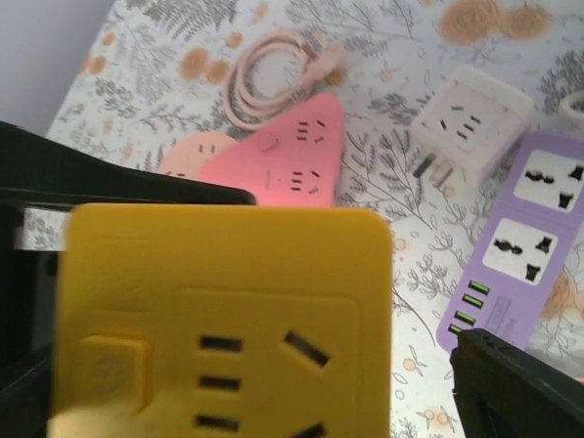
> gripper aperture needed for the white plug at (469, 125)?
approximately 0.059 meters
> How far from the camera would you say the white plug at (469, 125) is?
approximately 0.270 meters
